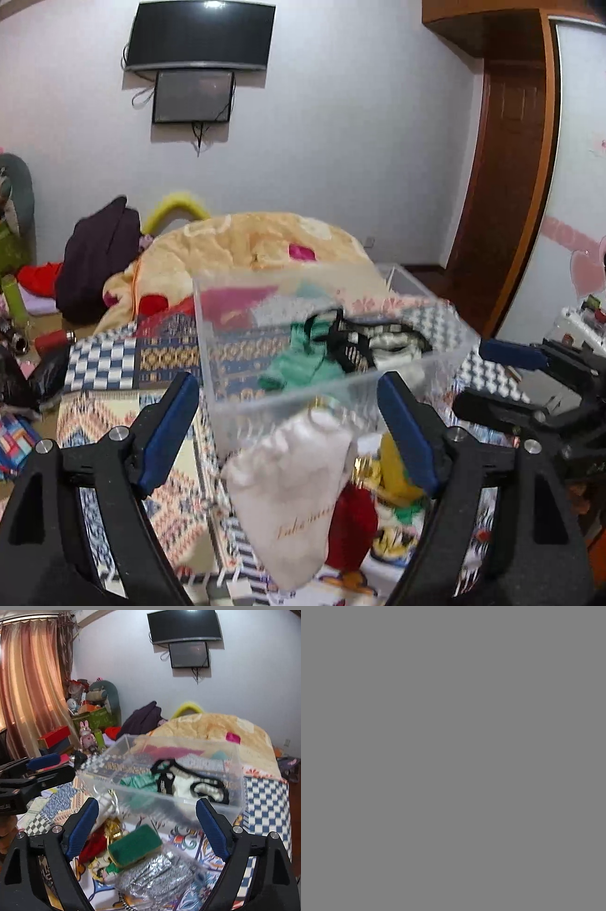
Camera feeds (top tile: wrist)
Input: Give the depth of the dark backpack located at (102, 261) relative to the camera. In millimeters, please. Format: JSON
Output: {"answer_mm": 638}
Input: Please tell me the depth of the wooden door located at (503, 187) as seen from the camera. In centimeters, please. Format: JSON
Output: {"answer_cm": 161.3}
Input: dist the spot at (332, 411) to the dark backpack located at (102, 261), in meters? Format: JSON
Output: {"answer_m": 0.750}
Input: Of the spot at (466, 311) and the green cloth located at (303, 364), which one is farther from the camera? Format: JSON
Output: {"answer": "spot at (466, 311)"}
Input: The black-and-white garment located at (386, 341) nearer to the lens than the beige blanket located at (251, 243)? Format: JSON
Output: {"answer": true}
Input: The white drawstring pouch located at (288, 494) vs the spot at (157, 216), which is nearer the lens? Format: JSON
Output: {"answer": "white drawstring pouch located at (288, 494)"}
